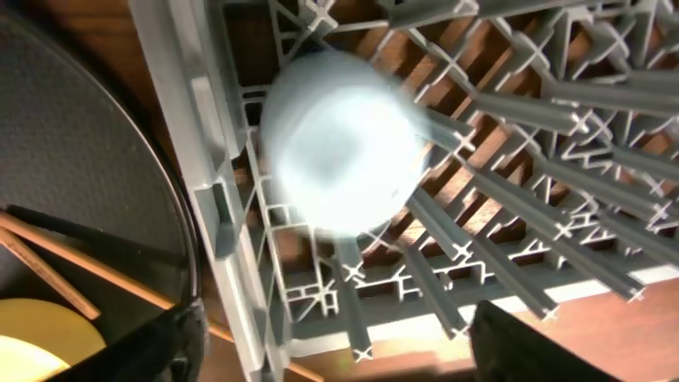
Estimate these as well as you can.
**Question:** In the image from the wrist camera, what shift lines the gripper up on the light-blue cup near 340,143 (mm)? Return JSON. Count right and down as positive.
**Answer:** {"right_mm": 1, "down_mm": -36}

